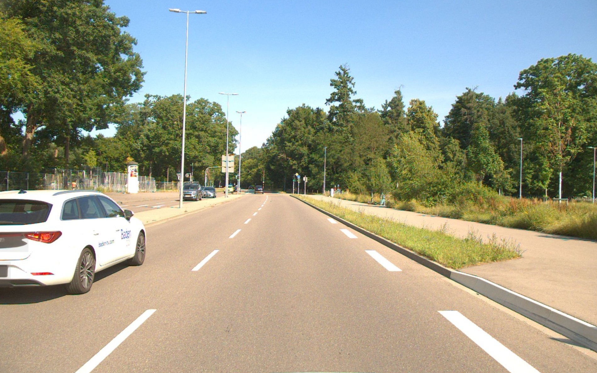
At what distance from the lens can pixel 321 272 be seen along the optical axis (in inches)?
363

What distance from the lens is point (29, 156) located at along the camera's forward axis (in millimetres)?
46888

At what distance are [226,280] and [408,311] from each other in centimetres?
333

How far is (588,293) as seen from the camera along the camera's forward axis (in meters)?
6.73

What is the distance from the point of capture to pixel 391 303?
21.8 ft

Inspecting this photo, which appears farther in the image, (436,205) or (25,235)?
(436,205)

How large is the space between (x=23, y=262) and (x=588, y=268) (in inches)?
356

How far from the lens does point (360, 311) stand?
6.38 m

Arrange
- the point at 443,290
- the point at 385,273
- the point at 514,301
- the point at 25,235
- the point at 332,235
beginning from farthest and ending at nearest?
the point at 332,235 > the point at 385,273 > the point at 443,290 > the point at 514,301 > the point at 25,235

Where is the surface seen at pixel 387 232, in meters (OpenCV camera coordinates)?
(2.58, 1.28, 14.80)

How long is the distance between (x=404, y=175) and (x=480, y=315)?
33789 mm

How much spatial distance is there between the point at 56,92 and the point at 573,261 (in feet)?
97.7

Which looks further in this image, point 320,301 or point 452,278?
point 452,278

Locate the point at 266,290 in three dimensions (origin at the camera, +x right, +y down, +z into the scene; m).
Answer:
(-0.47, 1.47, 7.57)

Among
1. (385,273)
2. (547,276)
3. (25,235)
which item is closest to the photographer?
(25,235)

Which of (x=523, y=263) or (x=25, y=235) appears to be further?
(x=523, y=263)

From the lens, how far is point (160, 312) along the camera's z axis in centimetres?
612

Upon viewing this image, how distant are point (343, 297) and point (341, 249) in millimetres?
5272

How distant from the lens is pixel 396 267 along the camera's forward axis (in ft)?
32.2

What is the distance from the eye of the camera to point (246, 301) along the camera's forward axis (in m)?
6.92

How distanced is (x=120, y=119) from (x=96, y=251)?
48.4 meters

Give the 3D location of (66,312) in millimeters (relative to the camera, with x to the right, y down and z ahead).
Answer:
(-2864, 1475, 6293)

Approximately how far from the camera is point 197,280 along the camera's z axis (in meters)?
8.34
